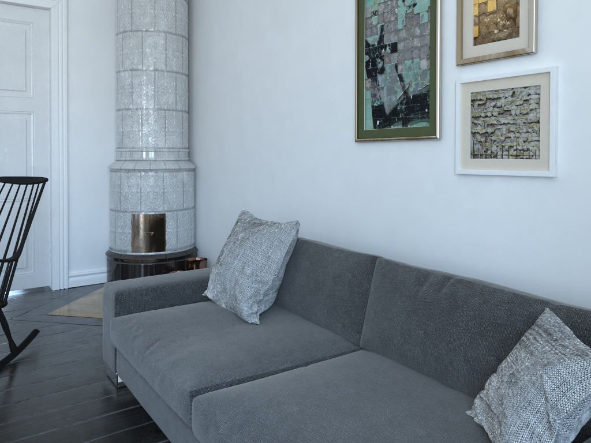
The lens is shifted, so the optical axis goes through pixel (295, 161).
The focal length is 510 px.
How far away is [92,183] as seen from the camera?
14.6ft

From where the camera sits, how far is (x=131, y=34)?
4094 mm

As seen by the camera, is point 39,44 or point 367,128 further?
point 39,44

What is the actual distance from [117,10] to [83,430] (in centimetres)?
321

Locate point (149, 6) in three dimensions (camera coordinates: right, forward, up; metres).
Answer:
(-1.18, 4.08, 1.24)

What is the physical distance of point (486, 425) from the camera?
1372 mm

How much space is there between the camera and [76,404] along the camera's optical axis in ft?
7.65

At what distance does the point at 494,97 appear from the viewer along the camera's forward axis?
2059 millimetres

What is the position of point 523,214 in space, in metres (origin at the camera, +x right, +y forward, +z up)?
(0.88, 1.96, -0.21)

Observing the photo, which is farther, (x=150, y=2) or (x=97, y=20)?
(x=97, y=20)

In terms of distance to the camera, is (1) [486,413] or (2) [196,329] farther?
(2) [196,329]

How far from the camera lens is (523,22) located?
6.39ft

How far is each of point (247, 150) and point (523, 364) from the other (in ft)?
8.76

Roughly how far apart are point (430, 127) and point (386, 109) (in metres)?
0.31

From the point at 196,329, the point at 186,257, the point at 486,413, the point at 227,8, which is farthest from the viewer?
the point at 186,257

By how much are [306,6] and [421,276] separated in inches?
73.6

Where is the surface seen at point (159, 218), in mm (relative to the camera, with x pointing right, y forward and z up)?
(-1097, 4084, -461)

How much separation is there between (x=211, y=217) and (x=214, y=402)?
2658 millimetres

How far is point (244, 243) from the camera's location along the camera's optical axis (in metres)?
2.49

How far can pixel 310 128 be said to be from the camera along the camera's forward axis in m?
3.08

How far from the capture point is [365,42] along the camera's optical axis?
268 cm

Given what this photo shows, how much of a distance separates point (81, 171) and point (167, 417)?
298 cm

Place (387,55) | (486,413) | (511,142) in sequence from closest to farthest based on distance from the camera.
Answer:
1. (486,413)
2. (511,142)
3. (387,55)
